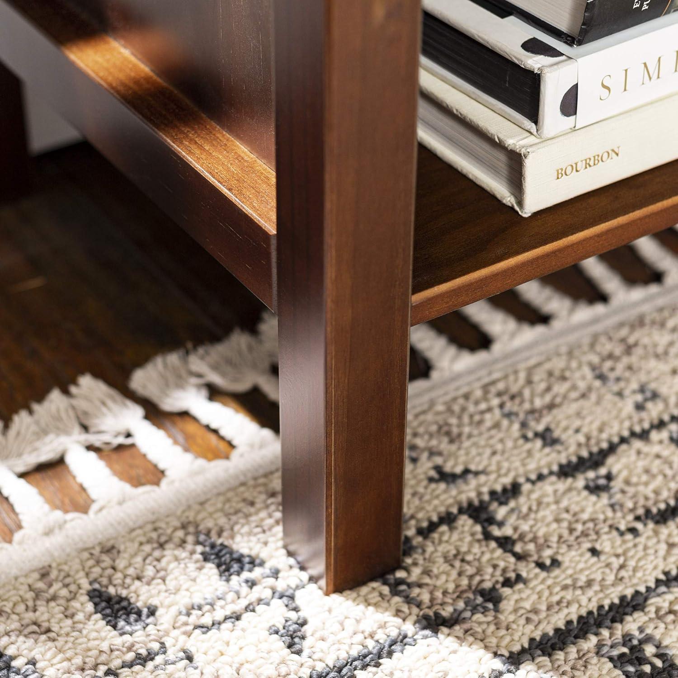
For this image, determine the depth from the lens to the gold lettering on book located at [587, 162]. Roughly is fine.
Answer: About 75 centimeters from the camera.
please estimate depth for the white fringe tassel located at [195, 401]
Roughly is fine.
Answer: It's roughly 88 centimeters from the lens.
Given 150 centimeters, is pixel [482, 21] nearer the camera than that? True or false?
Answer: true
